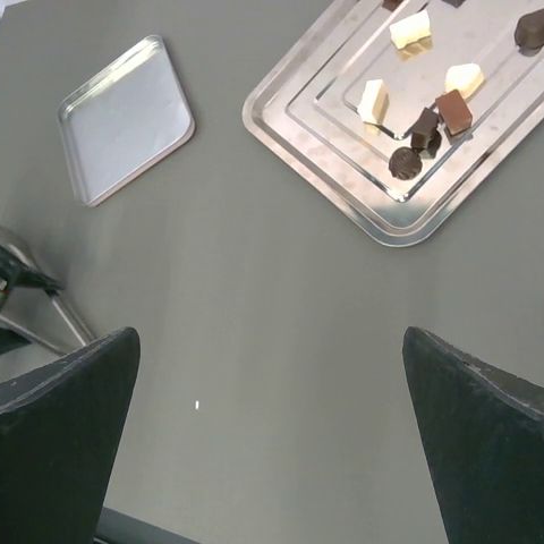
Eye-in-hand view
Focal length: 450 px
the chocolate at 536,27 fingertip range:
399 mm
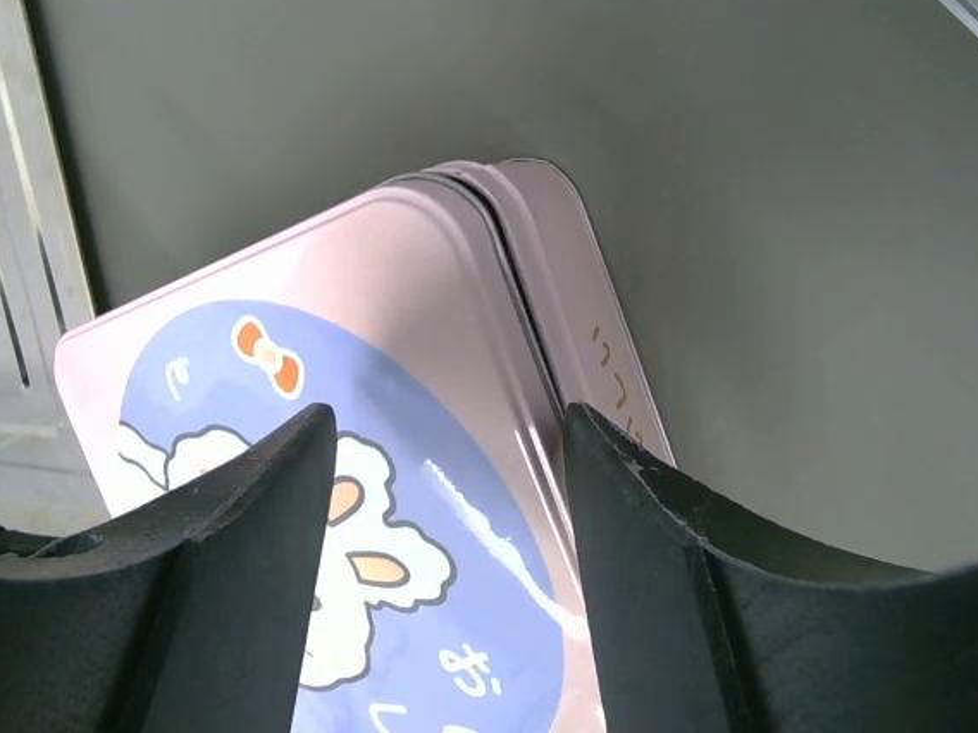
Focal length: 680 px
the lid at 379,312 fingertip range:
32 mm
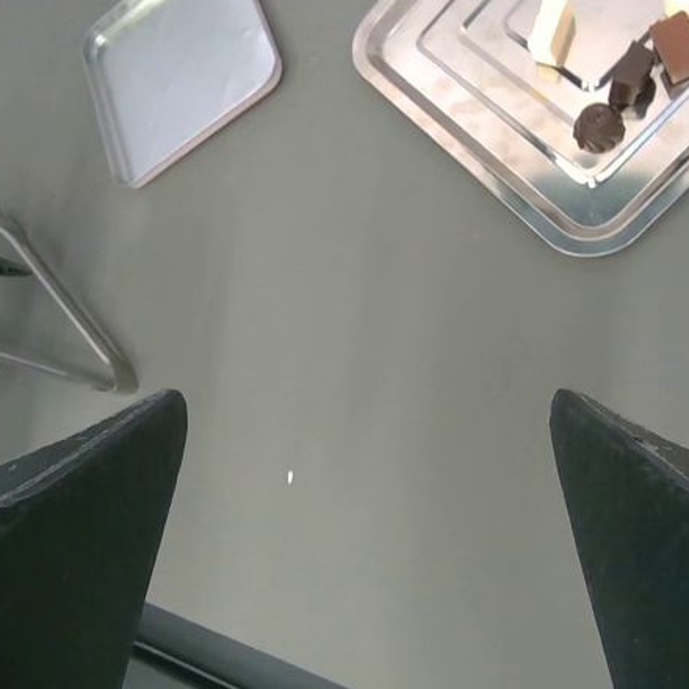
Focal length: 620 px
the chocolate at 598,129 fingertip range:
280 mm
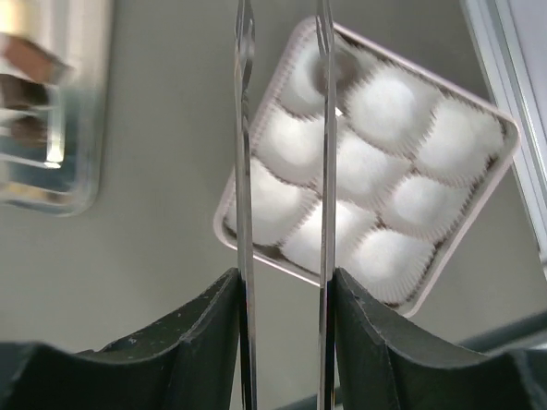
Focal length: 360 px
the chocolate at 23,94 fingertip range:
300 mm
